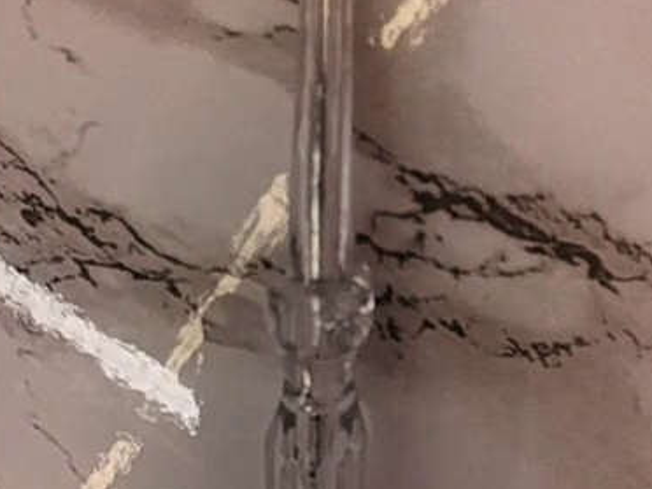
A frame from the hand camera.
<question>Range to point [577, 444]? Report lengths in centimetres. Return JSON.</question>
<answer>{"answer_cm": 8.4}</answer>
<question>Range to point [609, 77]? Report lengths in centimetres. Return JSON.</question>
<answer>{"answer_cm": 7.2}</answer>
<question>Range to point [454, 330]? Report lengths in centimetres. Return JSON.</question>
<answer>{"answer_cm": 8.1}</answer>
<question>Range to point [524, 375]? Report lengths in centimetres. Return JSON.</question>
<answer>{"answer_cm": 8.2}</answer>
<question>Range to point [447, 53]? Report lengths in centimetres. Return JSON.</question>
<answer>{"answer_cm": 7.3}</answer>
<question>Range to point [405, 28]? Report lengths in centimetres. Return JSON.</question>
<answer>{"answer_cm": 7.3}</answer>
